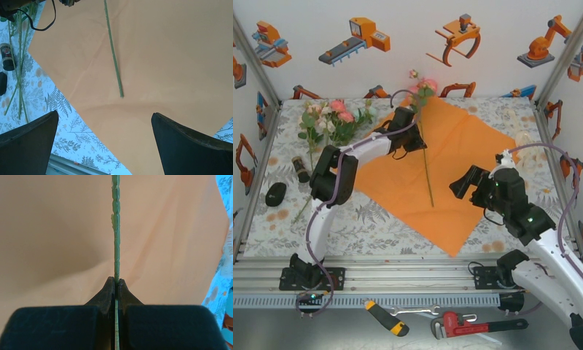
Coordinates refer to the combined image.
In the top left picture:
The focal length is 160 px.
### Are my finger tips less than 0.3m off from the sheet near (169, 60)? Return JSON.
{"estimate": true}

